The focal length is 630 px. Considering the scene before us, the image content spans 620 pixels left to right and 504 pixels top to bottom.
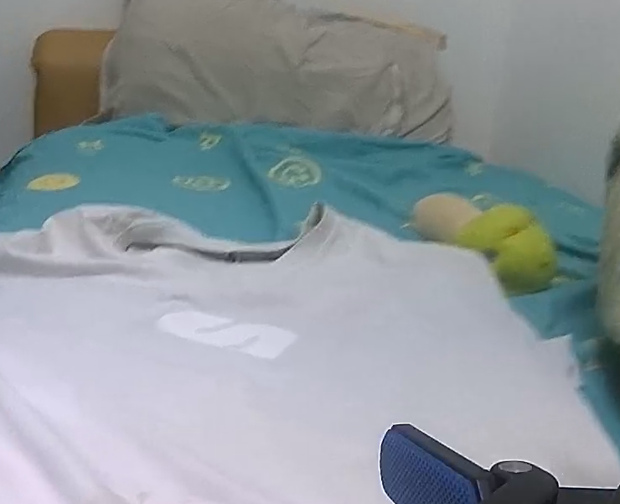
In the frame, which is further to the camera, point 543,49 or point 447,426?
point 543,49

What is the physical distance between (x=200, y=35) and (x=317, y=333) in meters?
0.81

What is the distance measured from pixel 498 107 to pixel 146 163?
3.332ft

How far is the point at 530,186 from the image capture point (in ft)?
3.90

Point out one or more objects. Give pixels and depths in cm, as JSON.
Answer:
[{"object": "white T-shirt", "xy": [217, 366], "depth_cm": 41.3}, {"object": "bed", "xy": [259, 164], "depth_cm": 95.3}]

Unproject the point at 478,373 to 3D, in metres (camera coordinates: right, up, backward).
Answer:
(0.128, -0.087, -0.449)

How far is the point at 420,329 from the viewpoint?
49.1cm

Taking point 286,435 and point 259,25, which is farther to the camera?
point 259,25

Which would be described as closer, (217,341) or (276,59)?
(217,341)

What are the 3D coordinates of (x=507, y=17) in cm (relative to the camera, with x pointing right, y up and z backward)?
(52.2, 58.8, -146.4)

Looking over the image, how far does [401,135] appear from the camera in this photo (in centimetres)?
118.0

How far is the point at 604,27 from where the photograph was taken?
117.2 cm

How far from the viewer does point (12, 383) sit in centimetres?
35.6

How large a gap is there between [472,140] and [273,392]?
4.252ft

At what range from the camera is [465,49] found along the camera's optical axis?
1.46 metres

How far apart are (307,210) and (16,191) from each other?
0.38 metres

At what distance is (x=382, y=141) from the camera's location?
3.729 feet

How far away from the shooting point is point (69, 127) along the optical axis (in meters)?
1.12
